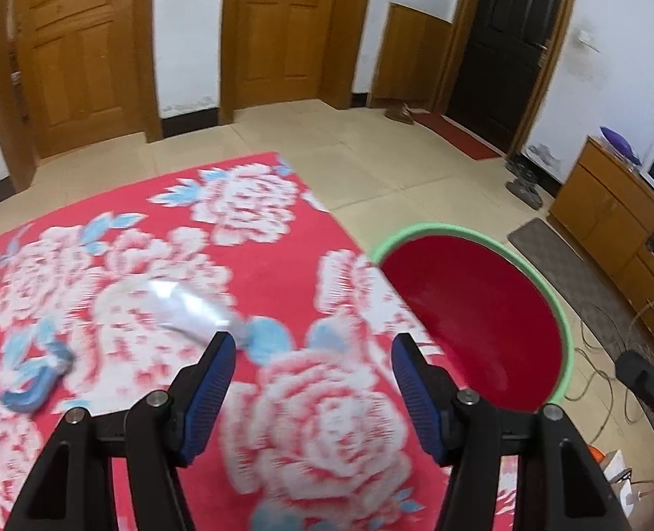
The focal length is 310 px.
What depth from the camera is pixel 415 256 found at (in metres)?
0.341

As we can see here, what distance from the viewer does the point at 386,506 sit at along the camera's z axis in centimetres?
13.5

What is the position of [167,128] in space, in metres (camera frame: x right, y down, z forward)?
(-0.894, -0.769, 1.427)

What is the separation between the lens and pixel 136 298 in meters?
0.203

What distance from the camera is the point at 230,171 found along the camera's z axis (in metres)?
0.331

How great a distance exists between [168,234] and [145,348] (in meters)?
0.115

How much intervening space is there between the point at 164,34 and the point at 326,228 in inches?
61.11

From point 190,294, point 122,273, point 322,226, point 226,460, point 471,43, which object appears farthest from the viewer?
point 471,43

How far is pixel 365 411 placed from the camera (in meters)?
0.177

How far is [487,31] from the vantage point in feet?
5.613

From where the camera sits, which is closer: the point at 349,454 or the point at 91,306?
the point at 349,454

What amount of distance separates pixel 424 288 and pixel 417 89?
2.460m

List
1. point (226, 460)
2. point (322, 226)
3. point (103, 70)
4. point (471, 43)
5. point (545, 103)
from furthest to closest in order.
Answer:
point (471, 43) > point (545, 103) > point (103, 70) > point (322, 226) > point (226, 460)

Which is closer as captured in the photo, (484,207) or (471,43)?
(484,207)

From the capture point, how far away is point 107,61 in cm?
107.8

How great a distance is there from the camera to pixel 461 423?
6.8 centimetres

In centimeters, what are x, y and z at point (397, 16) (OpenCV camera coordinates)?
(51.4, -174.9, 158.3)

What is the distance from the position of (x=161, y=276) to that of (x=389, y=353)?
18.5cm

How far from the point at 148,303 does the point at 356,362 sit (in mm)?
160

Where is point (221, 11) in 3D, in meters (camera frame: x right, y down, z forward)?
(-0.534, -1.307, 1.098)

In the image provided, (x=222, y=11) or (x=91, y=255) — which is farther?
(x=222, y=11)

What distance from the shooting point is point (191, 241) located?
25.2 centimetres

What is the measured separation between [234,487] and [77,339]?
156 millimetres
